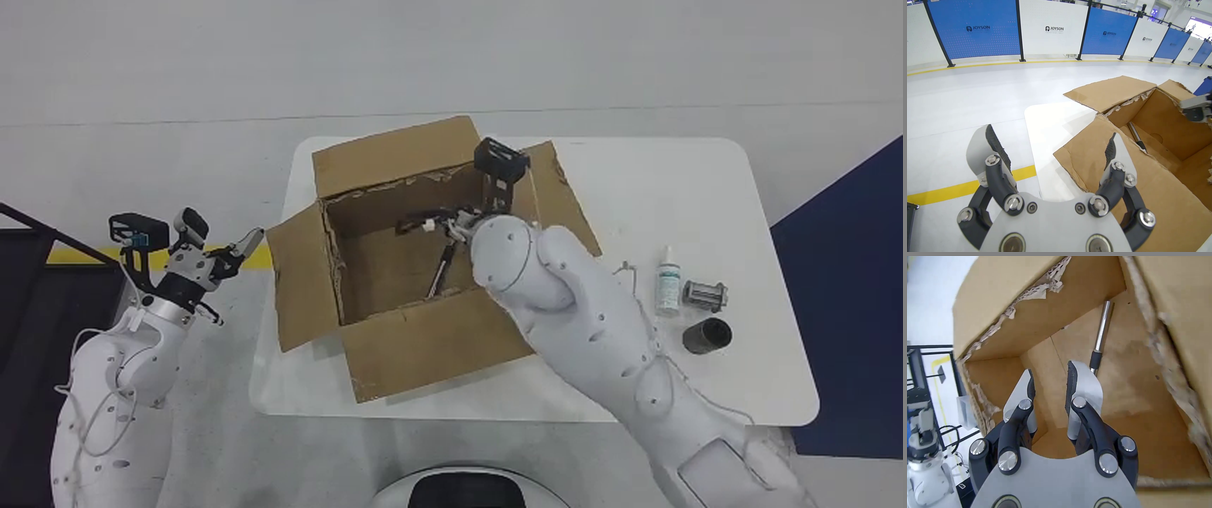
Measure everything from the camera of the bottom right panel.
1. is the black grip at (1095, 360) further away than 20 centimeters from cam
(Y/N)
Y.
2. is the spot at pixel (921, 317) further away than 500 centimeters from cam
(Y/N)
N.
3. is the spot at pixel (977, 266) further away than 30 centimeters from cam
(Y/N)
N.
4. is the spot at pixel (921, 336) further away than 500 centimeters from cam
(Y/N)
N.
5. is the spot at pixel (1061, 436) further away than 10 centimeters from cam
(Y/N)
Y.
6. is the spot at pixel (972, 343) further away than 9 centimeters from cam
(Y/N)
Y.
